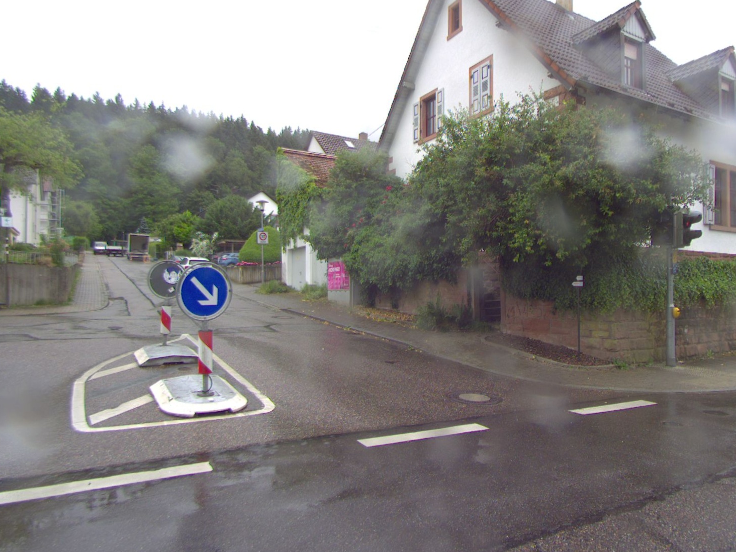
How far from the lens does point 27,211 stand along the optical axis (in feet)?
165

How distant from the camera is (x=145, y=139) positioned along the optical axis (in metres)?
5.67

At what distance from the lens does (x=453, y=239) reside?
1021 centimetres

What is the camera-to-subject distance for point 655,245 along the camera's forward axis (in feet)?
35.4

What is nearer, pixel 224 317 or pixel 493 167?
pixel 224 317

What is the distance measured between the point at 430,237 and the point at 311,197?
39.1 ft

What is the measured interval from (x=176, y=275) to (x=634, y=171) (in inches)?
316

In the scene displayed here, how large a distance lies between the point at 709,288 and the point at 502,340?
5.12 meters

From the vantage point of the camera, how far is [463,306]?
42.3 ft

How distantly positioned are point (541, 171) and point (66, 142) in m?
20.6

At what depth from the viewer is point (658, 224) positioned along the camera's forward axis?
948cm

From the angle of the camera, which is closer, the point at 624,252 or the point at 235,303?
the point at 235,303

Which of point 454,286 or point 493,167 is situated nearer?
point 493,167

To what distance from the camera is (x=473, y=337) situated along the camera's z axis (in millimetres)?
11239

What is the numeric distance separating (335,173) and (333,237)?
7.36 feet

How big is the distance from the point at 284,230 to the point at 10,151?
453 inches

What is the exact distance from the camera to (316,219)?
20.6 m

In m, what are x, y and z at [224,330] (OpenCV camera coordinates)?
(-1.75, 0.64, 6.14)

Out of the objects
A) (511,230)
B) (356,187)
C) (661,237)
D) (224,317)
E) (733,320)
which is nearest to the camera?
(224,317)

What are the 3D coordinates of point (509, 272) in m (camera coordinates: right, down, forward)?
(3.33, -0.08, 11.51)

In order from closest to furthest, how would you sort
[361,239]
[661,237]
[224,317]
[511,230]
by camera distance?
[224,317]
[511,230]
[661,237]
[361,239]

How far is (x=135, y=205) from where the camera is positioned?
5750 mm

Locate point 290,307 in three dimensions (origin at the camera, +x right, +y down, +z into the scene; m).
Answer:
(-0.98, 0.39, 6.36)
